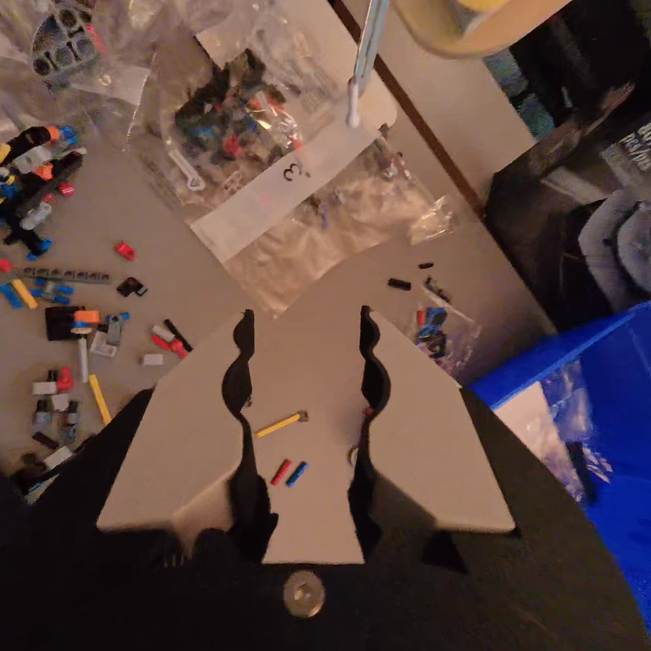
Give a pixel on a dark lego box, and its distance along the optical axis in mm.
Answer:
(617,162), 331 mm

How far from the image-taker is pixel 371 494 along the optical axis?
7.1 centimetres

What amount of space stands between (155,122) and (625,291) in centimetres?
47.5

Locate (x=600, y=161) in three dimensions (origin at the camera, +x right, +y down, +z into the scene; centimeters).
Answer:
(24.3, -14.3, 33.9)

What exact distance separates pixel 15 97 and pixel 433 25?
0.985 feet

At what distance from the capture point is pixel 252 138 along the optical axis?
33.7 centimetres

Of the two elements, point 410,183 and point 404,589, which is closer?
point 404,589

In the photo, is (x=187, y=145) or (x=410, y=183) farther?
(x=410, y=183)

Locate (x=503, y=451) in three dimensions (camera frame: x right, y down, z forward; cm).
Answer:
(3.8, 2.7, 7.6)

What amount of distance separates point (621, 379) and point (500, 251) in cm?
18.8

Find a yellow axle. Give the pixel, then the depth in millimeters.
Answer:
(280, 424), 290 millimeters

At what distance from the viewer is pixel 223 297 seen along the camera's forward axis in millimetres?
301

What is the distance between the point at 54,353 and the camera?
243 millimetres

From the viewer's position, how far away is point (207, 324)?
0.955 ft

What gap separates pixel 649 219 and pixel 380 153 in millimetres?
246

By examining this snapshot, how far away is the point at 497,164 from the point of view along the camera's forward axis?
482mm

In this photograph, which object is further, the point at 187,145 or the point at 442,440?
the point at 187,145

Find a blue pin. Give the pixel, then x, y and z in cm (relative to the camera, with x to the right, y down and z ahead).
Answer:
(296, 473), at (-2.5, 12.4, 28.7)

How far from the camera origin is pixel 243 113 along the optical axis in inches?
13.27

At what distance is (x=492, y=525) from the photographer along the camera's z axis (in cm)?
6.2
